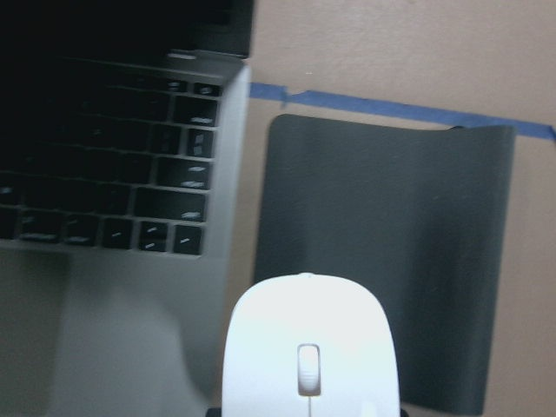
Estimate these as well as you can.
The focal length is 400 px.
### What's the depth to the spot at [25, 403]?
About 21.5 cm

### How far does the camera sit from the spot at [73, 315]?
About 22.1 cm

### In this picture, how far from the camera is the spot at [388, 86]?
About 25.9 cm

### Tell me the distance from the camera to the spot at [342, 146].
About 25.2 cm

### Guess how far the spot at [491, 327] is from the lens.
About 23.3 cm

